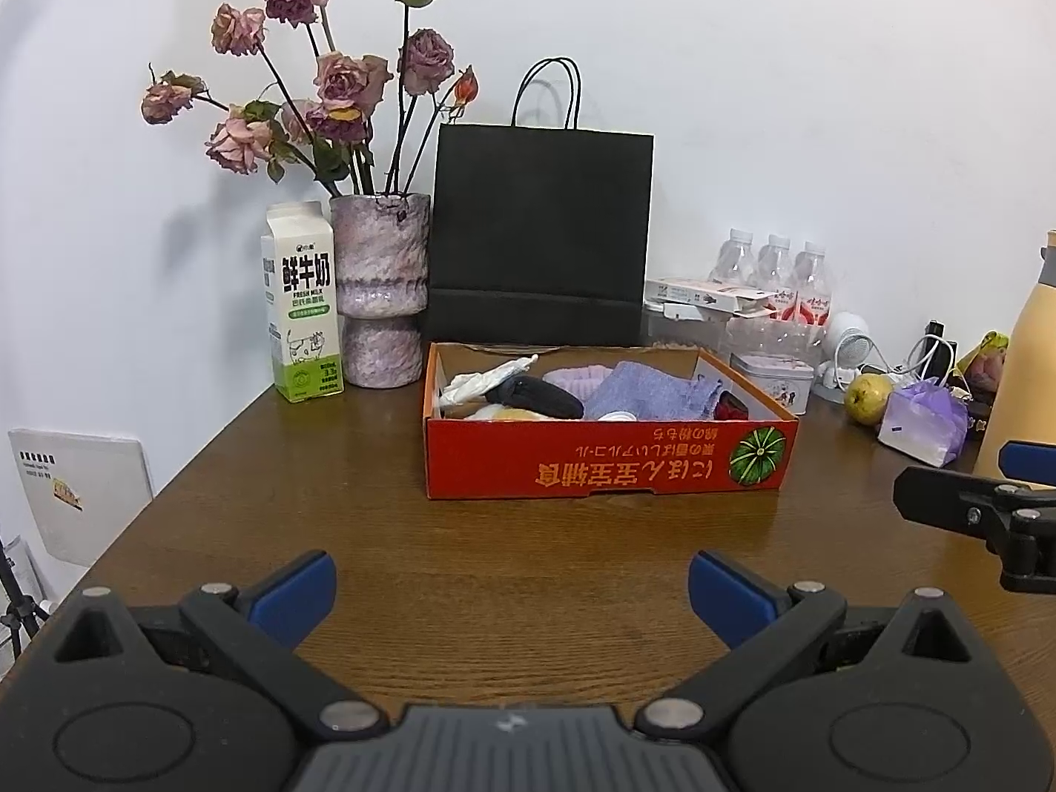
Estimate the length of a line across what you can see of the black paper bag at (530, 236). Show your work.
Physical span ~ 24.9 cm
Edges: (430, 232), (646, 242)
Span in the image = sqrt((646 - 430)**2 + (242 - 232)**2) = 216 px
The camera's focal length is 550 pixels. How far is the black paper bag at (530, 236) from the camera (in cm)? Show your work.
Depth = focal length * physical span / span in the image = 550 * 24.9 / 216 = 63.4 cm
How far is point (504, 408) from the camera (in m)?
0.481
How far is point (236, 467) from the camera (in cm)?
47.0
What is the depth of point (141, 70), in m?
0.591
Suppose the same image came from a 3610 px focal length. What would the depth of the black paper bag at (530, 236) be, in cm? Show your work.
Depth = focal length * physical span / span in the image = 3610 * 24.9 / 216 = 416.2 cm
